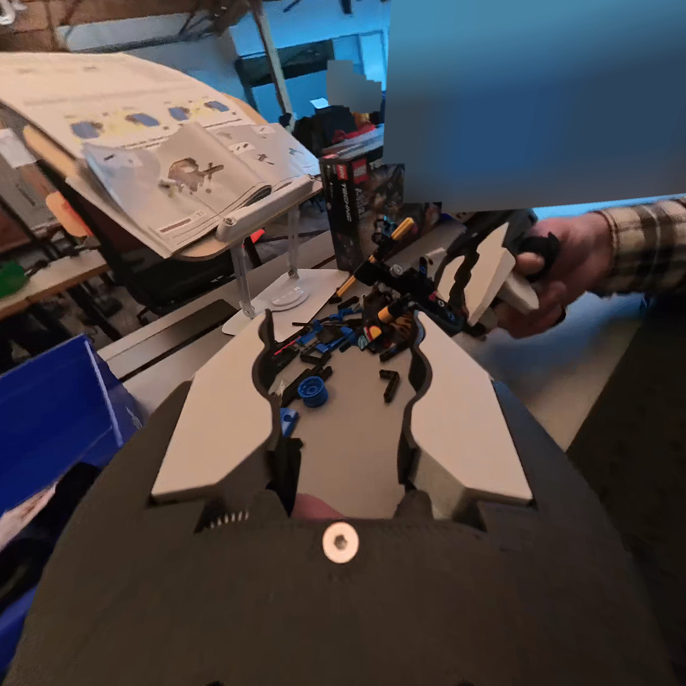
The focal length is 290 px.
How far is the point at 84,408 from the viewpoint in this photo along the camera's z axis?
40.9 centimetres

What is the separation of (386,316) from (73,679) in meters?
0.149

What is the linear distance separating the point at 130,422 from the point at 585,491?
357 millimetres

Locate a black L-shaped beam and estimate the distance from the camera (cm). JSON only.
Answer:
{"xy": [389, 384], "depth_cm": 31.5}

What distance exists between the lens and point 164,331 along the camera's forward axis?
0.566 metres

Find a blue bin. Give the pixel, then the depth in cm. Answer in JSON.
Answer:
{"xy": [55, 408], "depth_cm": 38.7}

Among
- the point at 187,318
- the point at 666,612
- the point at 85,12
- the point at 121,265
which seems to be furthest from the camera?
the point at 85,12

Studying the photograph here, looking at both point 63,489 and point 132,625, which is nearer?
point 132,625

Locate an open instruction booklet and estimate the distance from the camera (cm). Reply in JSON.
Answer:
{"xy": [185, 178], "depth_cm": 35.7}

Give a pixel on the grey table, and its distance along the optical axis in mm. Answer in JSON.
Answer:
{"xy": [352, 445], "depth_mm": 279}

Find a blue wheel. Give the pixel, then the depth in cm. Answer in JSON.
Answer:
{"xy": [313, 391], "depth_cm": 32.9}

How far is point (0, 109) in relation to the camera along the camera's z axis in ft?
11.658

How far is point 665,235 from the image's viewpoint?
0.245 meters

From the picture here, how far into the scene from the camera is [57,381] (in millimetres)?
382

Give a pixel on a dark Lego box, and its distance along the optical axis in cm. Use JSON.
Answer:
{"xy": [356, 215], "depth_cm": 46.9}

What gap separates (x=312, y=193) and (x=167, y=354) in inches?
14.81

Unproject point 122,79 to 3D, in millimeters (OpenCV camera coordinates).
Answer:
(-315, -376, 410)

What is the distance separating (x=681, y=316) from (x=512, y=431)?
0.351 metres

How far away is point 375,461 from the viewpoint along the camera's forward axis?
0.856 ft

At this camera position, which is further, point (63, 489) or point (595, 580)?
point (63, 489)

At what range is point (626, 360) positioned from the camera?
0.260 meters

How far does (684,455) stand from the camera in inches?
7.53

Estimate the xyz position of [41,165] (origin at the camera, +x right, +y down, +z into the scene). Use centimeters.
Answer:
(-97.5, -57.2, 93.0)
